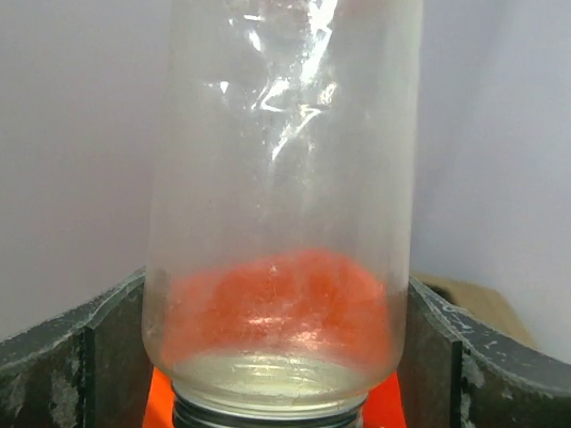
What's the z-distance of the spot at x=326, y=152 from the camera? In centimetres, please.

10.8 cm.

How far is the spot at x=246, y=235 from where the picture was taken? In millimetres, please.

Around 106 mm.

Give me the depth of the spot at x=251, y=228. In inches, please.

It's about 4.2 in away.

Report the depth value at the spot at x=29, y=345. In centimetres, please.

The spot at x=29, y=345 sits about 8.5 cm away.

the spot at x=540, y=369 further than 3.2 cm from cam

Yes.

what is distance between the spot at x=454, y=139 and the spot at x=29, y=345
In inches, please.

About 41.0 in, straight-line.

